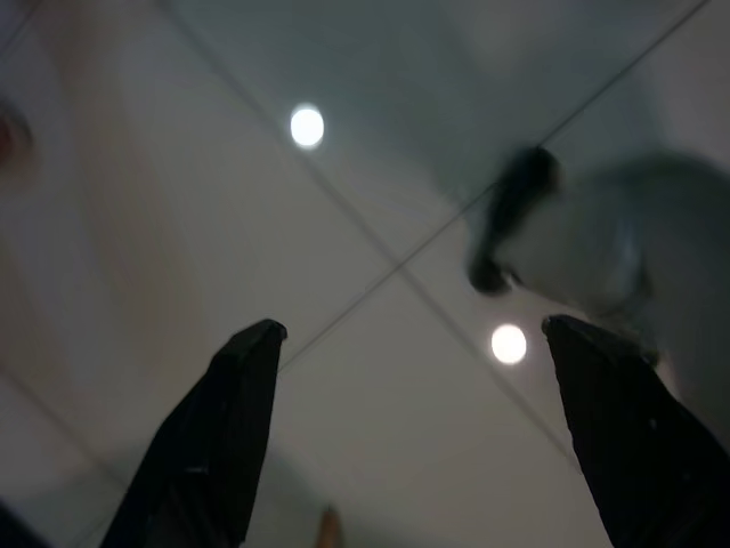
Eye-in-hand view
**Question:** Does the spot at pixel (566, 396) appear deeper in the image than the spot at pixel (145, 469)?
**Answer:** Yes

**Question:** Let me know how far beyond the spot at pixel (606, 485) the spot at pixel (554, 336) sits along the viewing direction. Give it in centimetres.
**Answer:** Around 2.4cm

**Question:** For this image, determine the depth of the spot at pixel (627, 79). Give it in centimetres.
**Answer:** Around 52.9cm

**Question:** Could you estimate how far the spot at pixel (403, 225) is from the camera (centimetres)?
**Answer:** Around 58.4cm

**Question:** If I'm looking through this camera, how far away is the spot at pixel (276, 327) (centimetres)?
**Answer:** Around 11.0cm

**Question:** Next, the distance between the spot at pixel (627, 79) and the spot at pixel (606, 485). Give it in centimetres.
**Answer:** Around 57.4cm

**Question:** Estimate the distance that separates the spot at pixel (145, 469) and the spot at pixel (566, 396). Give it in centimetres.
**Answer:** Around 8.4cm

